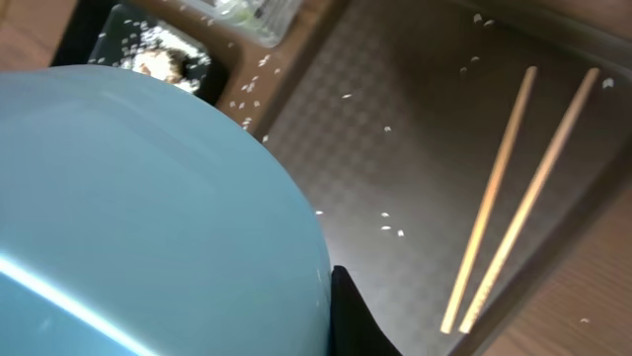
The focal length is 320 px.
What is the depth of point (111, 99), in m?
0.074
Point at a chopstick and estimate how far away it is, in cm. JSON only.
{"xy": [571, 114], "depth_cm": 25.8}
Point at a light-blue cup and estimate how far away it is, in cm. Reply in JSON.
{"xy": [165, 260], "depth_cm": 5.9}
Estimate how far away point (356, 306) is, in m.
0.070
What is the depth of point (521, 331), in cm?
26.4
